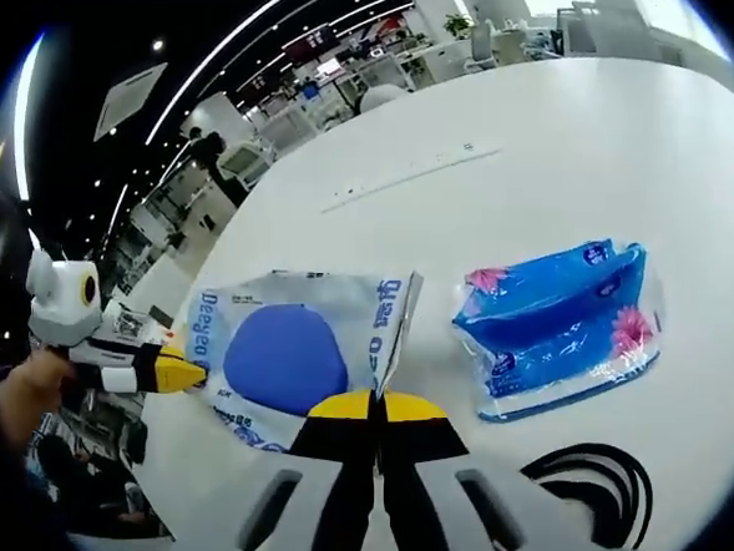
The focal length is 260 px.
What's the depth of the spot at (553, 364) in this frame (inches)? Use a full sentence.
The camera sees the spot at (553, 364) at a depth of 4.9 inches.
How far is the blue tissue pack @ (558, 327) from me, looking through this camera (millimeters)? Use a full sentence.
Along the camera's viewing axis, the blue tissue pack @ (558, 327) is 130 millimeters out.
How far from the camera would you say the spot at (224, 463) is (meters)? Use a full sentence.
The distance from the camera to the spot at (224, 463) is 0.202 meters.
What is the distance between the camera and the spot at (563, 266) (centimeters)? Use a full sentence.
The distance between the lens and the spot at (563, 266) is 13.8 centimeters.
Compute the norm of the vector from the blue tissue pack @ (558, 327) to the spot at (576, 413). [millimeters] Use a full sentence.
Taking depth into account, the blue tissue pack @ (558, 327) and the spot at (576, 413) are 57 millimeters apart.
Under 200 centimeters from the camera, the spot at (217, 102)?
no
